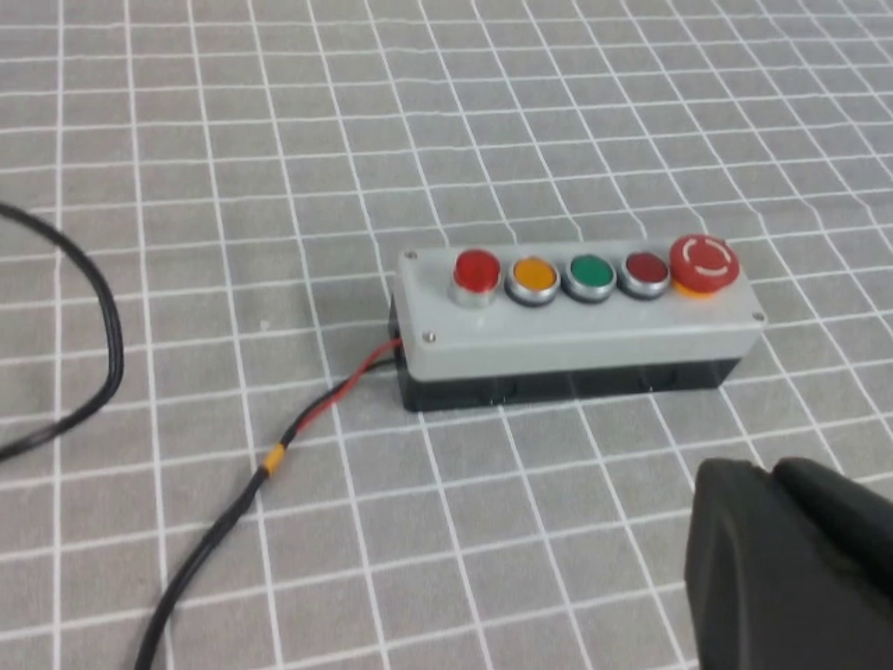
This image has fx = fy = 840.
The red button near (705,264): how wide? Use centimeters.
3.7 centimetres
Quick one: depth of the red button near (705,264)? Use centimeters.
46.6 centimetres
